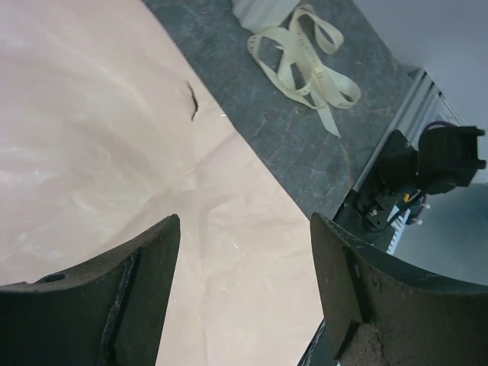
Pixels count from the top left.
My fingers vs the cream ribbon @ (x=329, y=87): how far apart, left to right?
13.6 centimeters right
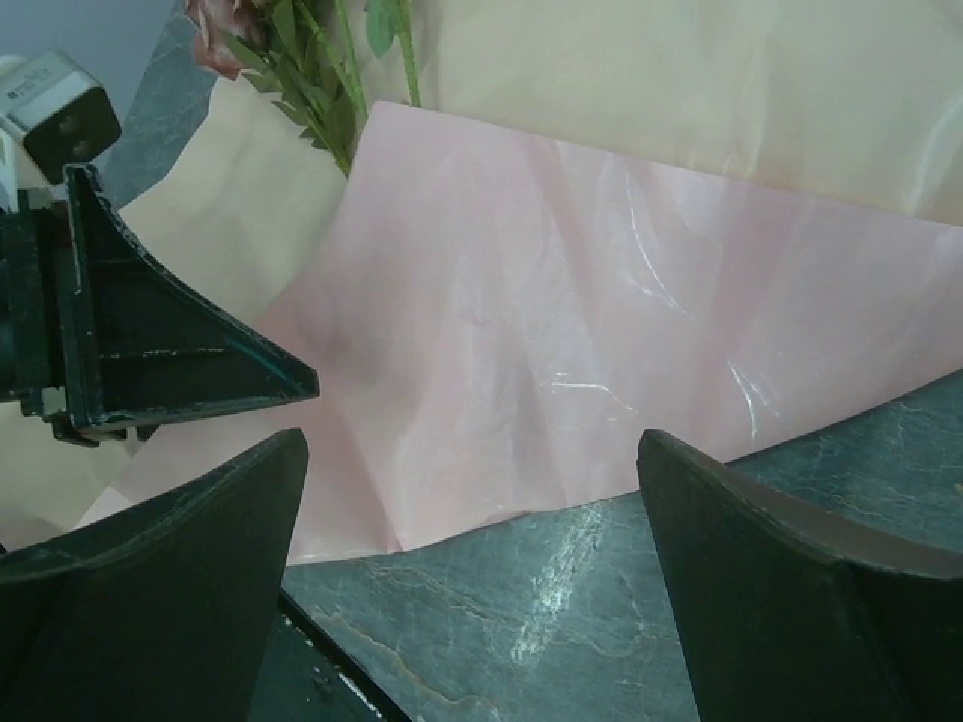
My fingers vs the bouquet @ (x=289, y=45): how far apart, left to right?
11.3 centimeters left
